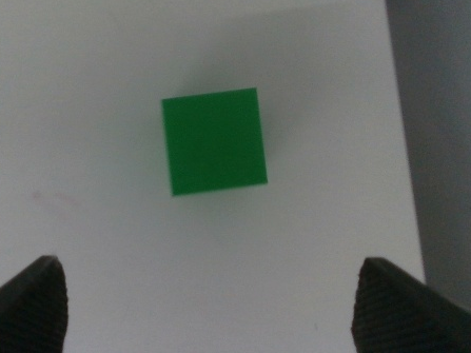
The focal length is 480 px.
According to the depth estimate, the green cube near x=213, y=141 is 24 cm from the camera.
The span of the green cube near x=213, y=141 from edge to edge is 5 cm.
